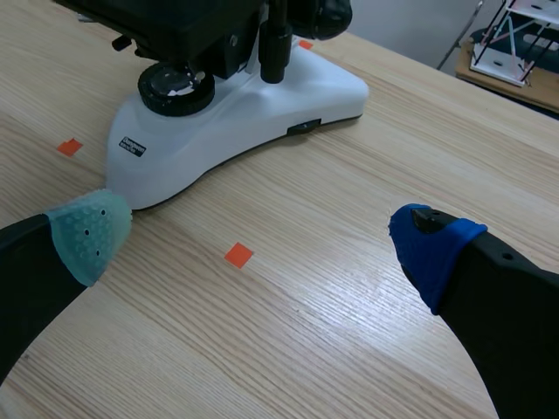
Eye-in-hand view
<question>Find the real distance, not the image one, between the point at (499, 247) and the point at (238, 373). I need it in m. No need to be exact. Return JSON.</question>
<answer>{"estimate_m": 0.23}</answer>
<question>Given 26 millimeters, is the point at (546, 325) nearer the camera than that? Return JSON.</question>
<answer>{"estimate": false}</answer>
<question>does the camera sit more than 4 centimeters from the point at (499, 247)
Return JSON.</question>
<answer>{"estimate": true}</answer>
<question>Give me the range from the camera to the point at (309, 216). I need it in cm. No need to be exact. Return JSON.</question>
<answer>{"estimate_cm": 34}</answer>
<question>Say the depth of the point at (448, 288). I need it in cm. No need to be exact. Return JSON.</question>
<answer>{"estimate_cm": 9}</answer>
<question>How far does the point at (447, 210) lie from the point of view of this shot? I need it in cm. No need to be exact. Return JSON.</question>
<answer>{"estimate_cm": 36}</answer>
